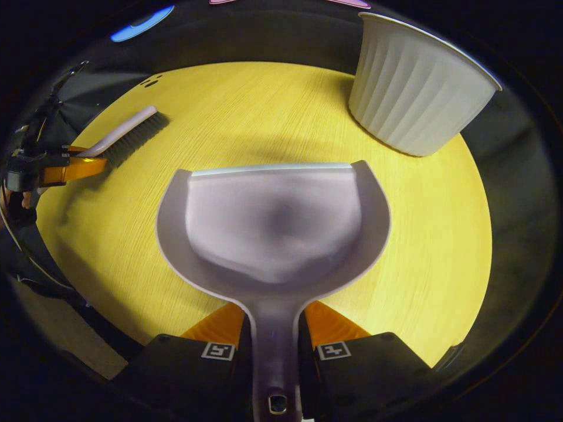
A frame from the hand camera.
The camera depth at pixel (252, 238) is 6.4 inches.
Of pixel (414, 309) and pixel (147, 150), the shallower in depth is pixel (414, 309).
For pixel (148, 239) versus pixel (163, 109), the deeper object is pixel (163, 109).
From the viewpoint of this photo, pixel (430, 189) is 7.4 inches away.
The image puts pixel (346, 144) at a depth of 8.3 inches.
